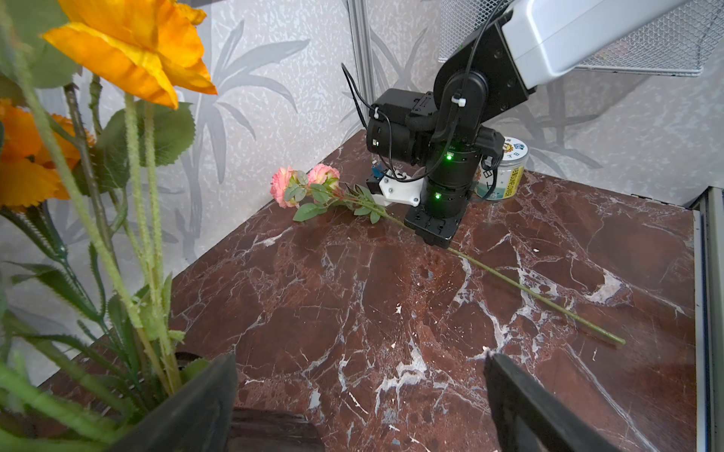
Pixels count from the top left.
Which way should I jog the tool to line it up with the orange flower located at (134, 40), left or right? Reply in plain English. Answer: My answer: left.
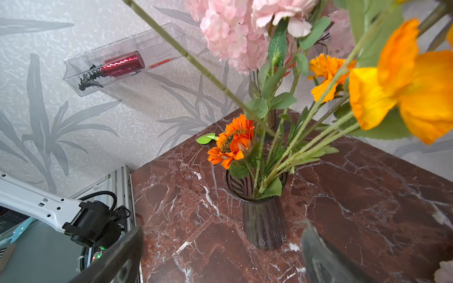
Which way should I jog the tool to line it up with the vase located at (263, 216), left or right? Reply in plain English. Answer: My answer: right.
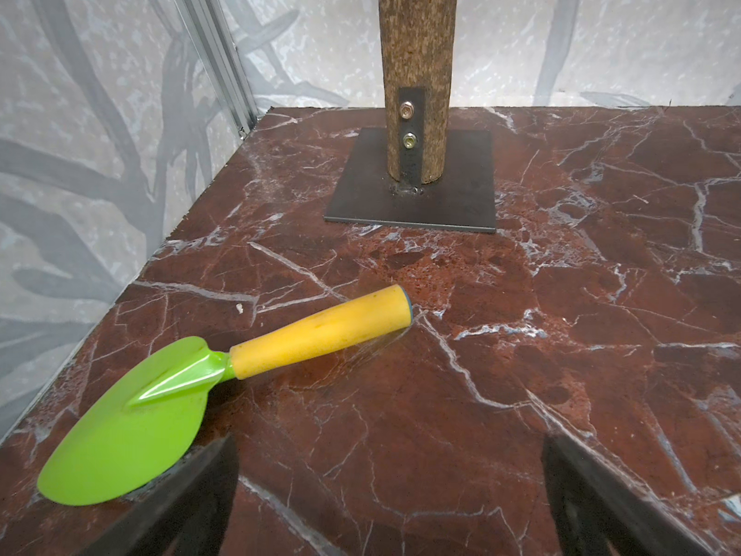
Which way should I jog the tool to line it up with the green trowel located at (133, 435), left or right? Reply in plain English. Answer: My answer: left.
